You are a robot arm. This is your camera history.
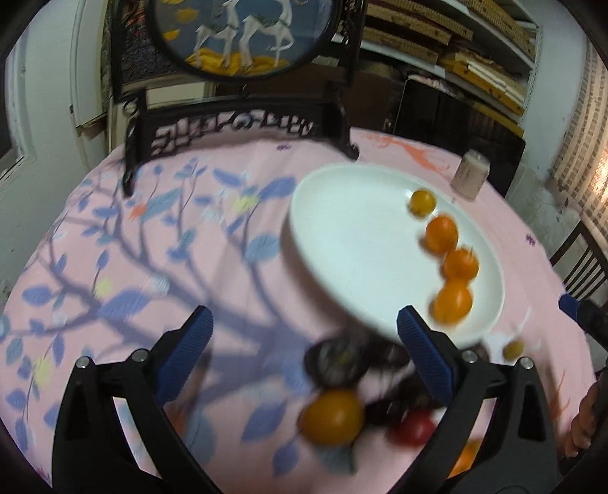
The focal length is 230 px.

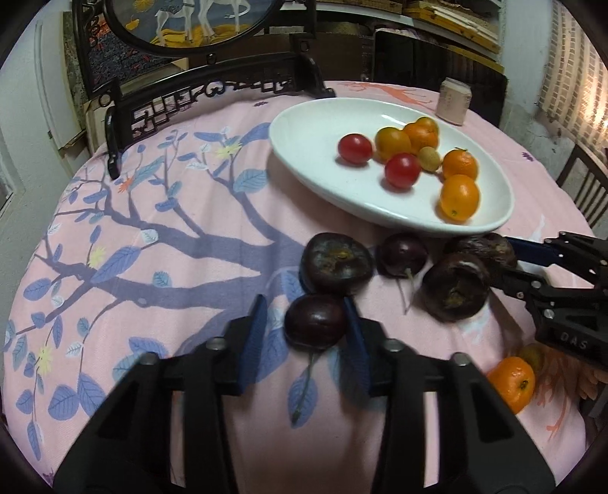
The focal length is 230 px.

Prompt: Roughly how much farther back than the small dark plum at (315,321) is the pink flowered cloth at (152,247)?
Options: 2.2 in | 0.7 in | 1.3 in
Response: 2.2 in

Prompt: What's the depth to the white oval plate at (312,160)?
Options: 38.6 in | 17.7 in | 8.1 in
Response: 8.1 in

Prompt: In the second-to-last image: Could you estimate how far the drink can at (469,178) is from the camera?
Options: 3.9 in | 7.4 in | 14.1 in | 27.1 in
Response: 14.1 in

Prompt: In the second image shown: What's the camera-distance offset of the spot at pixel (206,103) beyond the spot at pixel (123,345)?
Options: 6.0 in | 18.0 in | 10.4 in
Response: 10.4 in

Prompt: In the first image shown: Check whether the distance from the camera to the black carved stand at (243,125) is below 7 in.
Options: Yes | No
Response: No

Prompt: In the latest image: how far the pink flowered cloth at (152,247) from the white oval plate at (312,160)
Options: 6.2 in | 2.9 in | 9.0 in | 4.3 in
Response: 6.2 in

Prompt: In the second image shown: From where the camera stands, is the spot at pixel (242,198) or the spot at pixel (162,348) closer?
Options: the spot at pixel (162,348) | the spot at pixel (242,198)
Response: the spot at pixel (162,348)

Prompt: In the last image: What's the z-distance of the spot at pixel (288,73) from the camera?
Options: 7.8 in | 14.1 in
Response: 14.1 in

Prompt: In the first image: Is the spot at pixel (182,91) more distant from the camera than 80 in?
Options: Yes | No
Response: No

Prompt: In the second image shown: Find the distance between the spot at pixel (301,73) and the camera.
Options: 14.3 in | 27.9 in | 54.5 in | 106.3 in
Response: 14.3 in

